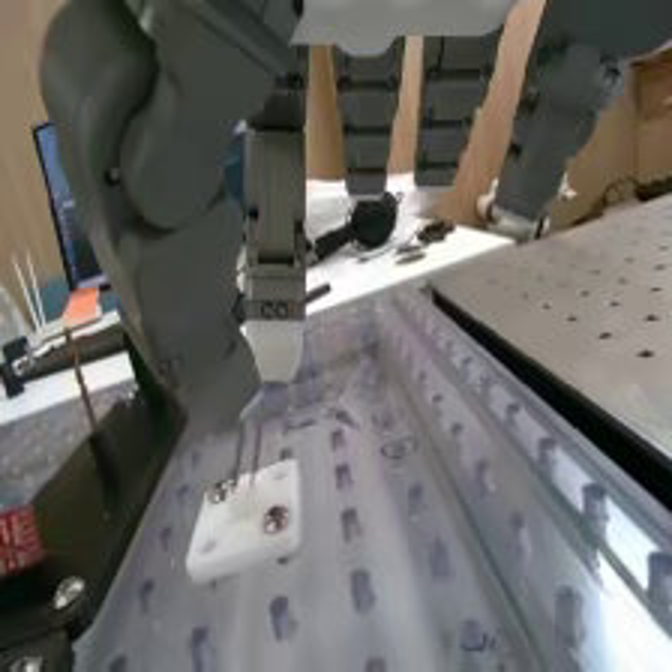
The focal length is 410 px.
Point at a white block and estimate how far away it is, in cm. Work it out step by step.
Location: (250, 523)
Edge pixels: (189, 540), (297, 504)
Size in pixels = √((297 − 189)² + (540 − 504)²) = 114 px
Real size ≈ 4.1 cm
Distance from the camera = focal length × real size / size in pixels = 410 × 4.1 / 114 = 14.7 cm
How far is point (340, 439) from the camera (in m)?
0.19
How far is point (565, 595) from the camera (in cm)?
10.3
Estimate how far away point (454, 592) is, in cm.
11.3
